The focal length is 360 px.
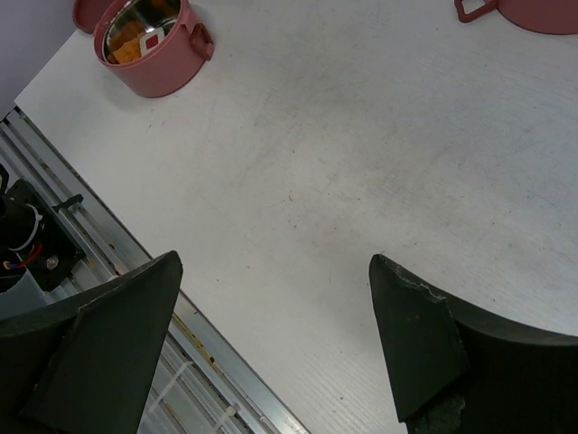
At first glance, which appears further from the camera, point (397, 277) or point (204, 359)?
point (204, 359)

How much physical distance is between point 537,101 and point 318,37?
258 millimetres

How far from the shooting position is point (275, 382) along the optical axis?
33.0cm

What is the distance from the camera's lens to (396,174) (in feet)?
1.173

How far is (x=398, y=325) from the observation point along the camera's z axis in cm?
11.1

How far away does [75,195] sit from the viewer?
1.641ft

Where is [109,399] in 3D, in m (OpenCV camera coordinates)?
(-0.047, 0.046, 0.092)

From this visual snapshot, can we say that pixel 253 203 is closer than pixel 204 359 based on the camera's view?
No

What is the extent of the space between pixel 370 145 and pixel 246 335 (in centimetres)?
23.6

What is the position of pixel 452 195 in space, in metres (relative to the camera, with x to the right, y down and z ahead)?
(0.155, -0.025, 0.333)

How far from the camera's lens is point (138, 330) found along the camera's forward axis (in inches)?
4.26

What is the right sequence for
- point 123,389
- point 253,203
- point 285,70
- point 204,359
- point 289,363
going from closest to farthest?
point 123,389 < point 289,363 < point 204,359 < point 253,203 < point 285,70

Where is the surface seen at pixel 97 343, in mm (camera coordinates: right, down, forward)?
(-47, 29, 85)

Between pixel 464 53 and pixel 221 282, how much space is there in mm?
358

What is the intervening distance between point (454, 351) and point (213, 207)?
0.367m

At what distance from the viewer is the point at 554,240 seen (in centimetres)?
29.5

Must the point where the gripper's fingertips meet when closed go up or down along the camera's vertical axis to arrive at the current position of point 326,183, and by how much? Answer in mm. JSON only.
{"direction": "up", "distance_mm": 58}

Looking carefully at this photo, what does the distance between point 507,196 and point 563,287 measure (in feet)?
0.284

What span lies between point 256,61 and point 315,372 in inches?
15.09

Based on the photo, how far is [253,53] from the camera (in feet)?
1.551

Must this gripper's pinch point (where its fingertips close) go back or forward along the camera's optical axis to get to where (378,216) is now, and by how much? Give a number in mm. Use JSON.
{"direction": "forward", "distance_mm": 201}

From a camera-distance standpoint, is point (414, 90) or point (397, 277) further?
point (414, 90)

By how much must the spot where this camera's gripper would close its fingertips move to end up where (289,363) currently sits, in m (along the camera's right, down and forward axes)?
(0.006, 0.116, 0.184)

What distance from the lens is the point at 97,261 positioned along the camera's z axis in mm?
450

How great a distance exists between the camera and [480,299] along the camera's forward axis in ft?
0.982

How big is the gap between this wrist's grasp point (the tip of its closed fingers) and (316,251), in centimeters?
21.3

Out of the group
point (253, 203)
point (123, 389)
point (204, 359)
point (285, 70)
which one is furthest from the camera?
point (285, 70)
